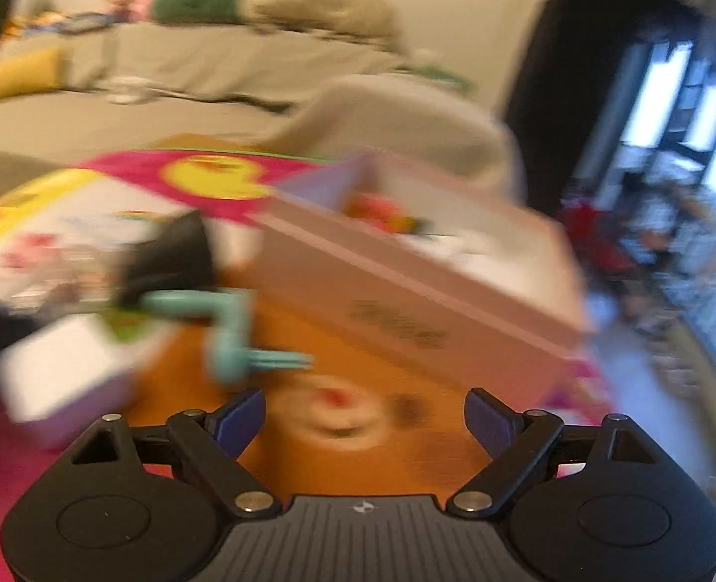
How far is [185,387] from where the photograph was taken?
0.157m

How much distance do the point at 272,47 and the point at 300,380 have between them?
110.3cm

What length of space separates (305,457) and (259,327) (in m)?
0.084

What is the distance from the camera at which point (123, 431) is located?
0.236 ft

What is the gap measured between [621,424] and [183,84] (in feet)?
4.358

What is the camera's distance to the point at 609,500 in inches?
1.87

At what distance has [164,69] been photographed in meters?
0.966

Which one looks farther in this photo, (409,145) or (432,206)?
(409,145)

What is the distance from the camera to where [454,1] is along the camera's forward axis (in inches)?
36.22

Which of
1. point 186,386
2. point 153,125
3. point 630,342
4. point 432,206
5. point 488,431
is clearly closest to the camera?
point 488,431

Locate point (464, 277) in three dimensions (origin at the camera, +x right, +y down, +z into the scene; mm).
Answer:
(51, -7, 173)

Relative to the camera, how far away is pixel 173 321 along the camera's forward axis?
0.621 ft

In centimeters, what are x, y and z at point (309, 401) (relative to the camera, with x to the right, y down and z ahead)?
(-2.4, 5.4, 17.5)

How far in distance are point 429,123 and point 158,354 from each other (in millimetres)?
397

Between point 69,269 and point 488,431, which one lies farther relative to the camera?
point 69,269

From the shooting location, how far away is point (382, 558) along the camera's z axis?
4.3cm

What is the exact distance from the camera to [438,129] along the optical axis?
423mm

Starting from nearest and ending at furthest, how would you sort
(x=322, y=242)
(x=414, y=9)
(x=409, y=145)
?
(x=322, y=242), (x=409, y=145), (x=414, y=9)

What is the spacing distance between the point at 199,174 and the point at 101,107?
80.4 cm

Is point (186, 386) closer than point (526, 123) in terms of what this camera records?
Yes

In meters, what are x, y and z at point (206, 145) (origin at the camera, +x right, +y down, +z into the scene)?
(-0.200, -0.193, 0.435)

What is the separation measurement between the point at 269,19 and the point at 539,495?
1.228 meters

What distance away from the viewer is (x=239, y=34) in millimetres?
909
